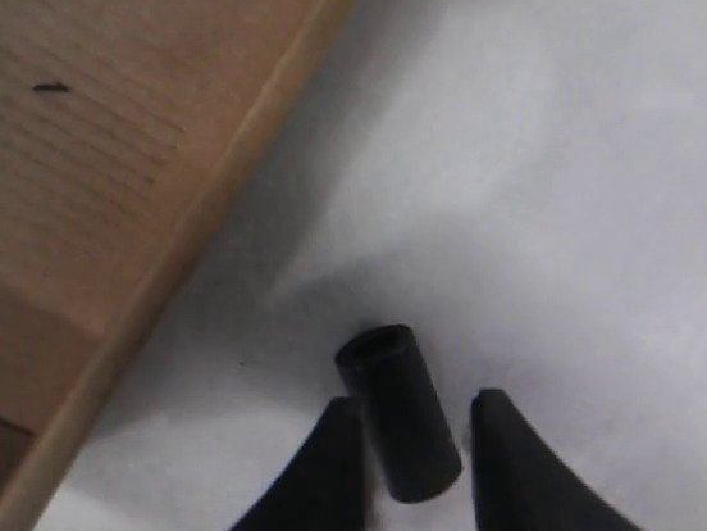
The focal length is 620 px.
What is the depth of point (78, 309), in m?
0.101
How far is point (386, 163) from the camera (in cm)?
10.8
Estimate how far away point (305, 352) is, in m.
0.111
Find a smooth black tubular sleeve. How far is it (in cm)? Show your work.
Location: (395, 402)
Endpoints: (368, 331), (434, 497)
Apparent size = √((434 − 368)² + (497 − 331)²) = 179 px
Physical size ≈ 3.2 cm
Distance = focal length × physical size / apparent size = 620 × 3.2 / 179 = 11.1 cm
